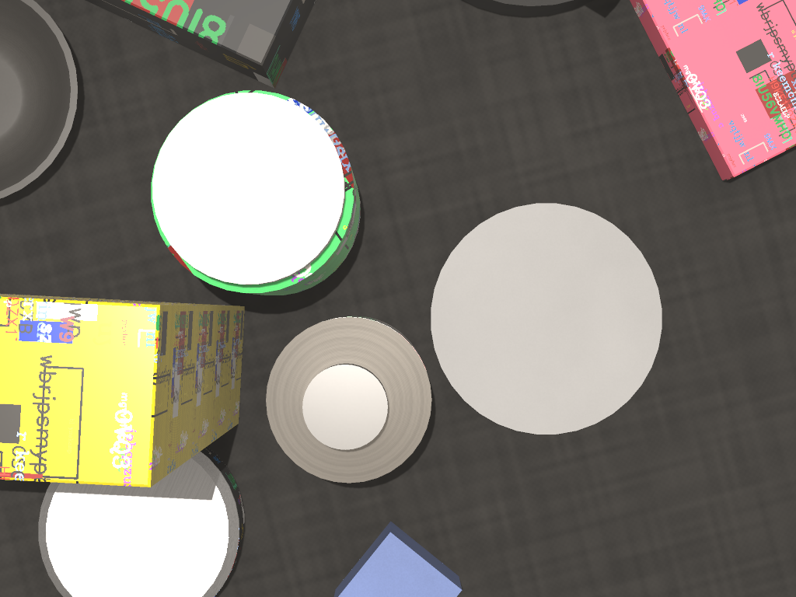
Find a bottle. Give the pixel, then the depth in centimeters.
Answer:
(349,399), 62.6 centimeters

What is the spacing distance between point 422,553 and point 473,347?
9.3 centimetres

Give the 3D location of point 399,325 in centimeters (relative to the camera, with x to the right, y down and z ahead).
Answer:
(0.1, 1.2, 78.5)

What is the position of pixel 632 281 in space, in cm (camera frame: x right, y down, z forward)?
(10.3, -0.8, 78.1)

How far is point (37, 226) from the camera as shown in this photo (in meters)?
0.785

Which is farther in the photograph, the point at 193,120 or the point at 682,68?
the point at 682,68

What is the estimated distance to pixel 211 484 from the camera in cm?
74.9

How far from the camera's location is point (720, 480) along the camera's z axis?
78.4 centimetres

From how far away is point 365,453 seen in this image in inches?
25.76

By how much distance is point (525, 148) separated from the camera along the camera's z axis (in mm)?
785

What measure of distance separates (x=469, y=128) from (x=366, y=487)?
0.164 m

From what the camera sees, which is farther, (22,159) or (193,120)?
(22,159)

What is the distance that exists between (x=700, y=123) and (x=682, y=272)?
6.6 cm

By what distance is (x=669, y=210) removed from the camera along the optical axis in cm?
78.5

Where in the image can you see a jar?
[256,194]

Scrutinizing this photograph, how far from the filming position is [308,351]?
661 millimetres

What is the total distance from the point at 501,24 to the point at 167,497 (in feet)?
0.827

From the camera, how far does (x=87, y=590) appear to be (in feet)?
2.457

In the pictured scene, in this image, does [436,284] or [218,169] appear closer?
[218,169]
